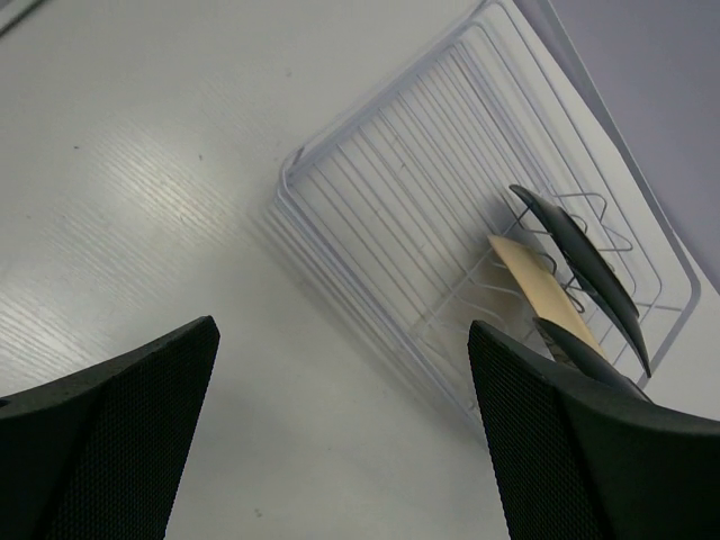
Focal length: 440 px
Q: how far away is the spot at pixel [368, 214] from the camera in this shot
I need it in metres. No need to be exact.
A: roughly 0.44m
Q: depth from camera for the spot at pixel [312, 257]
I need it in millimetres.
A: roughly 414mm
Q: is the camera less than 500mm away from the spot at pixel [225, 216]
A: yes
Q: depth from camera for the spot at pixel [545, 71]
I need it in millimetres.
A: roughly 526mm
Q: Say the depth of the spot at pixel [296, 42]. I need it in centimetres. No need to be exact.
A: roughly 40cm
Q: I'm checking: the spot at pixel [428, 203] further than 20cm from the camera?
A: yes
